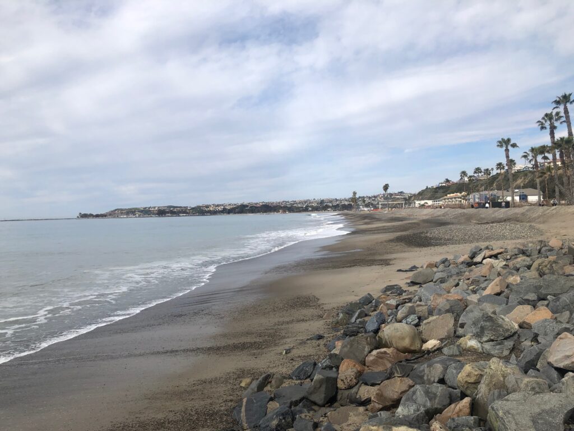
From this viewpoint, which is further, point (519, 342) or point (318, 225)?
point (318, 225)

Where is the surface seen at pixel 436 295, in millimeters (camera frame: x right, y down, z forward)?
(2804, 1499, 7496)

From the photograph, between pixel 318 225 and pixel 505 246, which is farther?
pixel 318 225

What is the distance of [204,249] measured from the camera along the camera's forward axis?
31.0 m

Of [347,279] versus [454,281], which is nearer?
[454,281]

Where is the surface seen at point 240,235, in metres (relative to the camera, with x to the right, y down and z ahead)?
(-5.54, 2.38, 47.81)

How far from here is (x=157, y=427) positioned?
4.86m

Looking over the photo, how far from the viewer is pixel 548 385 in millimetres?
3545

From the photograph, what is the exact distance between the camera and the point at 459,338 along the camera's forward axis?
5.71m

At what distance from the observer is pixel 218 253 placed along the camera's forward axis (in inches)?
1067

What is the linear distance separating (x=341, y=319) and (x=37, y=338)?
702 cm

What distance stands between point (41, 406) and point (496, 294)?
7.62 metres

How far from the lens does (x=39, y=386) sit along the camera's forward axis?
639 centimetres

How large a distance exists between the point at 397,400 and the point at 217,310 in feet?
24.4

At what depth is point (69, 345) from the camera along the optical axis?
8.52m

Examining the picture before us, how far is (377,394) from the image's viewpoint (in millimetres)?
4301

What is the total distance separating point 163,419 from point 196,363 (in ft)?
6.28

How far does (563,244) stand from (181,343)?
1153cm

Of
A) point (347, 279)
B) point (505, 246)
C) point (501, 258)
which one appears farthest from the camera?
point (505, 246)

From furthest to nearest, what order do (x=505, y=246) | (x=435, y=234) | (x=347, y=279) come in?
(x=435, y=234) > (x=505, y=246) > (x=347, y=279)

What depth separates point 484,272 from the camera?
30.9 ft

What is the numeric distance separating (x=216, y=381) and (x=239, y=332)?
259cm

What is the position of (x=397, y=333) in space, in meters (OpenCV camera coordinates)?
(1.58, 1.67, 5.70)
